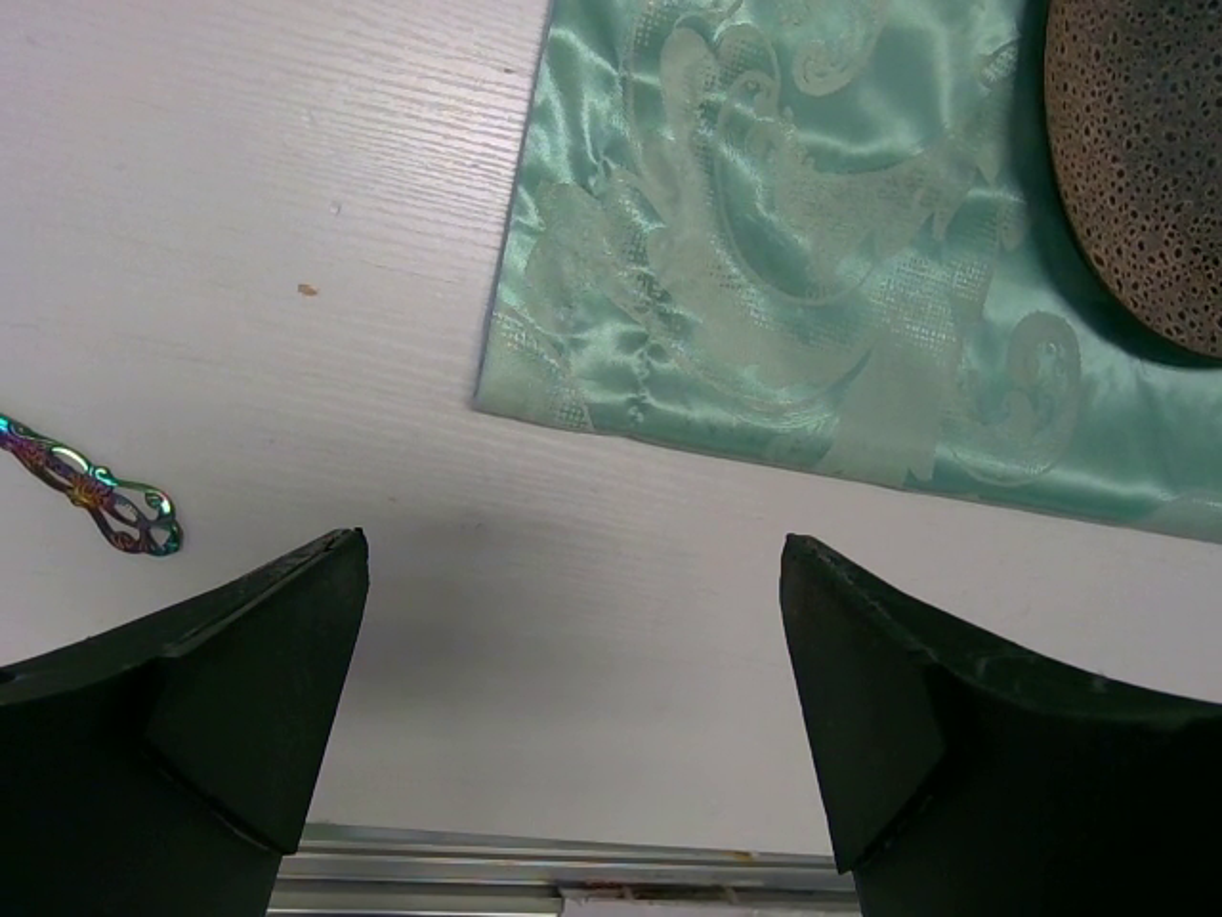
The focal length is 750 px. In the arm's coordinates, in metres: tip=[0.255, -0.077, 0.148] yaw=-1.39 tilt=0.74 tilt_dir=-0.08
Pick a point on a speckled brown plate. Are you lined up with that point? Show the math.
Speckled brown plate: pixel (1131, 65)
Going straight down, the gripper lands at: (502, 449)
Error right in the image ≈ 0.243 m
Error up in the image ≈ 0.146 m
Image right, in the arm's axes = (cos(yaw), sin(yaw)) = (cos(-1.39), sin(-1.39)) = (0.180, -0.984)
Image up, in the arm's axes = (-sin(yaw), cos(yaw)) = (0.984, 0.180)
Move = error right * image right + error up * image up = 0.243 * (0.180, -0.984) + 0.146 * (0.984, 0.180) = (0.187, -0.213) m
Goal = tip + move = (0.255, -0.077) + (0.187, -0.213) = (0.442, -0.290) m
Length of the move = sqrt(0.187^2 + (-0.213)^2) = 0.283 m
Lined up (within 0.02 m)? 0.283 >= 0.02, so no
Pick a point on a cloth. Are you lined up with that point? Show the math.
Cloth: pixel (791, 249)
Going straight down, the gripper lands at: (502, 449)
Error right in the image ≈ 0.109 m
Error up in the image ≈ 0.075 m
Image right, in the arm's axes = (cos(yaw), sin(yaw)) = (cos(-1.39), sin(-1.39)) = (0.180, -0.984)
Image up, in the arm's axes = (-sin(yaw), cos(yaw)) = (0.984, 0.180)
Move = error right * image right + error up * image up = 0.109 * (0.180, -0.984) + 0.075 * (0.984, 0.180) = (0.093, -0.094) m
Goal = tip + move = (0.255, -0.077) + (0.093, -0.094) = (0.348, -0.171) m
Length of the move = sqrt(0.093^2 + (-0.094)^2) = 0.132 m
Lined up (within 0.02 m)? 0.132 >= 0.02, so no
